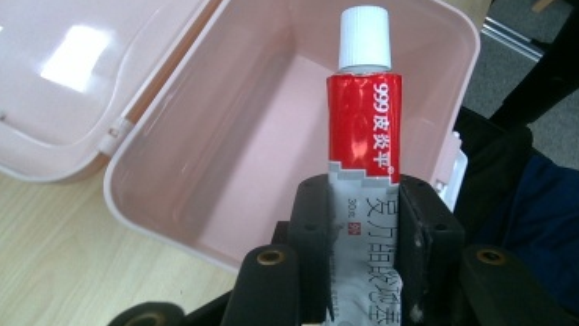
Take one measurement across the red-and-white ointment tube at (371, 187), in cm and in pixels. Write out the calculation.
Real span ≈ 1.9 cm
Edges: (330, 187), (397, 187)
Apparent span = 397 - 330 = 67 px
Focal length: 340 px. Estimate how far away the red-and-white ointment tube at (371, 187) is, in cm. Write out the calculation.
Depth = focal length · real span / apparent span = 340 · 1.9 / 67 = 9.6 cm
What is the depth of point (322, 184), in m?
0.101
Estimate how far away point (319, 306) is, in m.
0.077
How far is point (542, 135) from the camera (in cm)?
122.3
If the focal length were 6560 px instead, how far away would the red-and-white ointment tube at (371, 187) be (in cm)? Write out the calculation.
Depth = focal length · real span / apparent span = 6560 · 1.9 / 67 = 186.0 cm
